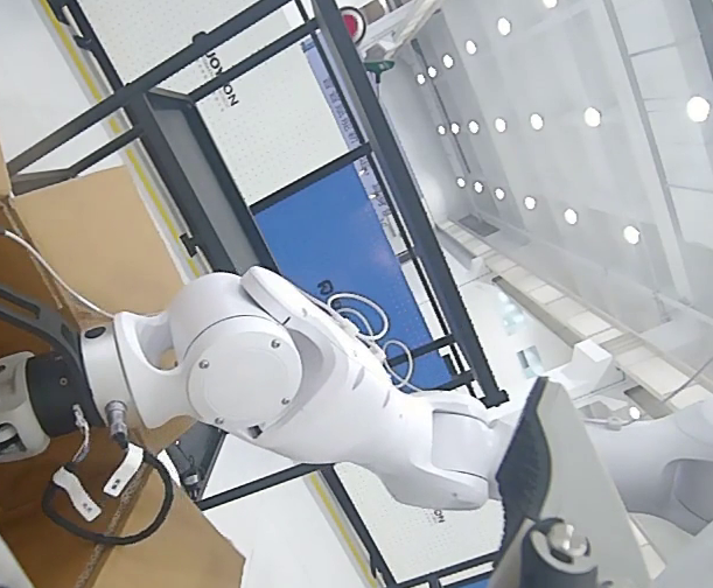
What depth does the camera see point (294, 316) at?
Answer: 354 mm
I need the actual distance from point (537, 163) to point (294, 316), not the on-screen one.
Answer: 7046 mm
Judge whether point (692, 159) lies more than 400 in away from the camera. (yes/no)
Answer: no
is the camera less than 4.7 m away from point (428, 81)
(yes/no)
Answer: no
